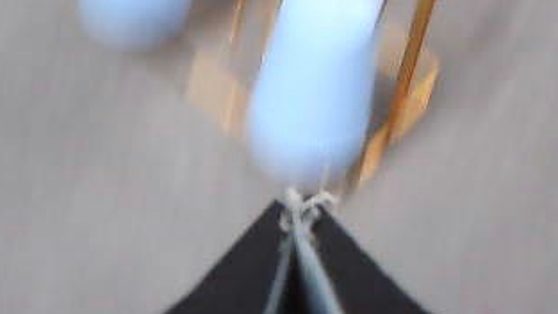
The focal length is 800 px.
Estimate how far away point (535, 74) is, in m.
0.63
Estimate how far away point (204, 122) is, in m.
0.58
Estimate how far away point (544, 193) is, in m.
0.57
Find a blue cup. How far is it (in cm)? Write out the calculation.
Location: (311, 102)
Edges: (266, 50), (374, 77)
Span in pixels = sqrt((374 - 266)**2 + (77 - 50)**2) = 111 px
Real span ~ 6.7 cm
Depth = focal length * real span / span in pixels = 800 * 6.7 / 111 = 48.3 cm
